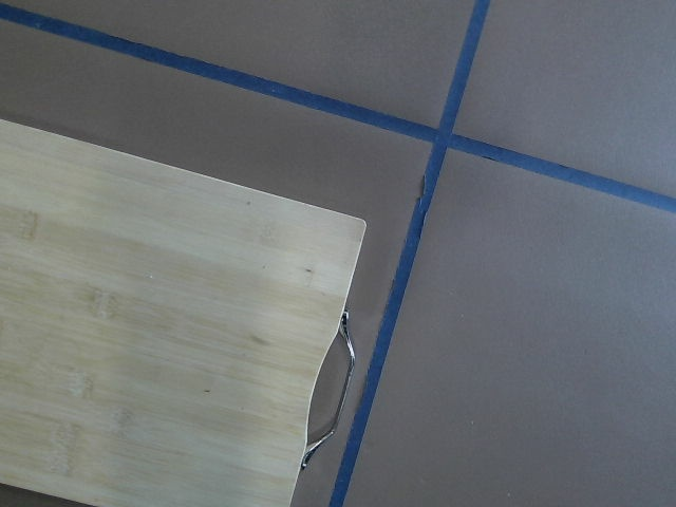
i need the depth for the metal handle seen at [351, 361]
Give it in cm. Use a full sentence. Along the camera's viewing axis, the metal handle seen at [351, 361] is 35.3 centimetres out.
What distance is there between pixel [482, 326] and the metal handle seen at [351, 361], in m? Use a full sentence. The vector from pixel [482, 326] to the metal handle seen at [351, 361] has a length of 0.099 metres.
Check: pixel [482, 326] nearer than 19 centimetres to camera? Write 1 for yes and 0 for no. 0
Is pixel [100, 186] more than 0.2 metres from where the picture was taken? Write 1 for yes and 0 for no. 1
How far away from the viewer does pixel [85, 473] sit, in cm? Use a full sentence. The distance between the lens and pixel [85, 473] is 33.9 centimetres.
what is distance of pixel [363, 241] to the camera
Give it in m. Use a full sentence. In camera coordinates, pixel [363, 241] has a depth of 0.351 metres.
